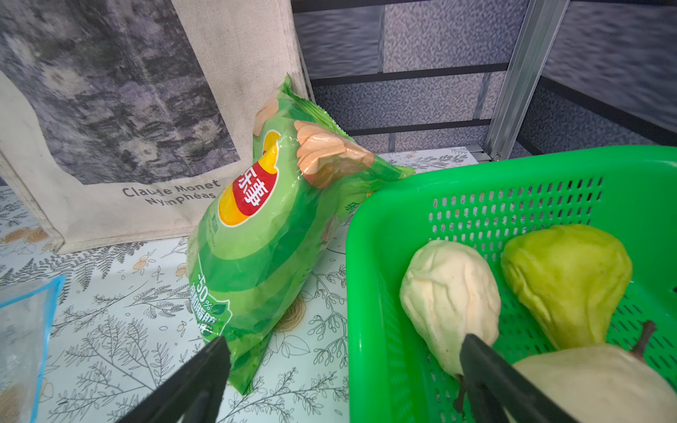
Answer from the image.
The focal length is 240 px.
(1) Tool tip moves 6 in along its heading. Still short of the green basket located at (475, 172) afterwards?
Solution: nope
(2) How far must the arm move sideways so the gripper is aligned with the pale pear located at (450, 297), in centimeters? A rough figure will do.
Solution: Approximately 6 cm to the right.
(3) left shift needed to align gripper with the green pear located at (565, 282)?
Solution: nope
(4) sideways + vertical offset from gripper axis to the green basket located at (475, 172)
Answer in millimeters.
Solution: You'd move 96 mm to the right and 35 mm up.
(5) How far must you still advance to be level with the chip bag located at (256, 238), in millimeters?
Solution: 67 mm ahead.
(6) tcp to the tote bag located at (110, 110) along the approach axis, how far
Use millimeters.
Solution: That'd be 154 mm.
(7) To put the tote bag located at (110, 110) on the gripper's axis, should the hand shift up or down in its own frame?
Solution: In the tool frame, pointing straight at the tote bag located at (110, 110) requires the gripper to move up.
